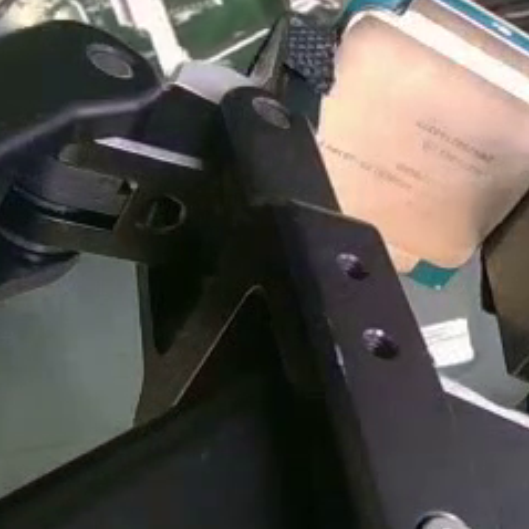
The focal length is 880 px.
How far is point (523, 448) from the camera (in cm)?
8.7
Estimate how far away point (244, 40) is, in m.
0.306
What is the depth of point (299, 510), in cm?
6.9
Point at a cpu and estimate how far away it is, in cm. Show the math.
Position in the image: (439, 136)
Opposite edges: (332, 72), (525, 190)
Size in pixels = sqrt((525 - 332)**2 + (190 - 72)**2) = 226 px
Real size ~ 3.8 cm
Depth = focal length * real size / size in pixels = 880 * 3.8 / 226 = 14.8 cm
